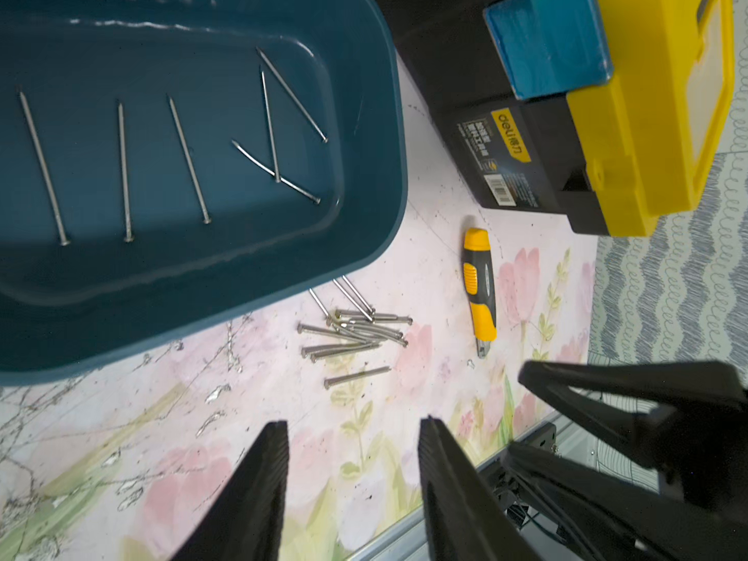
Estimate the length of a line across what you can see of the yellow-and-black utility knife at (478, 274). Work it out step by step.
Real span ≈ 15.5 cm
Endpoints: (475, 228), (484, 356)
Span in the image = sqrt((484 - 475)^2 + (356 - 228)^2) = 128 px
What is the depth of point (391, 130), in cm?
23.5
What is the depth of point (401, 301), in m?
0.340
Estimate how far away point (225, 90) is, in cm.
22.4
